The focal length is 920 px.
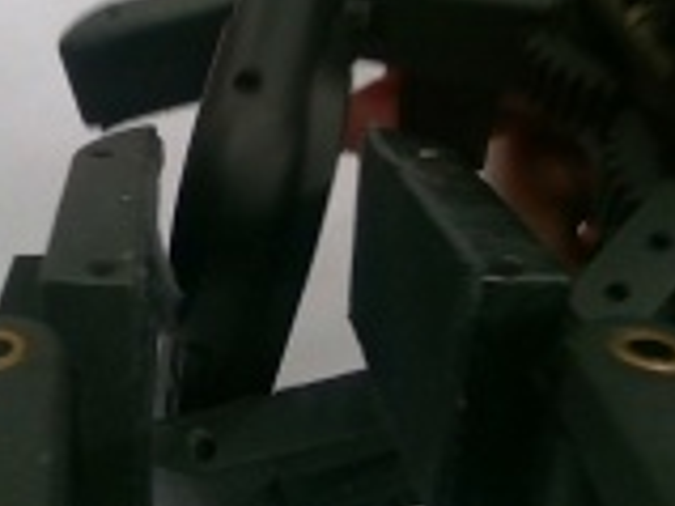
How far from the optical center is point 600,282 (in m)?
0.127

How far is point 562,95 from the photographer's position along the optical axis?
0.154 metres

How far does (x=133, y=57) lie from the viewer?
6.50 inches

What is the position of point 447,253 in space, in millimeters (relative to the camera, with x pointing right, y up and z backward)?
(9, 0, -81)

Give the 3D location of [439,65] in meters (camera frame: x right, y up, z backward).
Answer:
(0.017, 0.032, -0.160)

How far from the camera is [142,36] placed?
0.162 m

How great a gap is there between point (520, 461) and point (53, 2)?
28.2 centimetres

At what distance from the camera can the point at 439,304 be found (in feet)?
0.267

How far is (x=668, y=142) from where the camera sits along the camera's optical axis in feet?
0.465

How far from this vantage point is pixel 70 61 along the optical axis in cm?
16.2

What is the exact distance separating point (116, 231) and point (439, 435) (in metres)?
0.033

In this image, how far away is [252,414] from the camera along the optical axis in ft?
0.350

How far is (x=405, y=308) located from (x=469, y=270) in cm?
1.2

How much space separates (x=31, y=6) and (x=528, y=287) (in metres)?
0.277

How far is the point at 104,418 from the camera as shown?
0.076 meters

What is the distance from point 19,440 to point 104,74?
0.388ft

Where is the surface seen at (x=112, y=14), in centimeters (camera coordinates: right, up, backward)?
(-4.1, 4.3, -16.2)
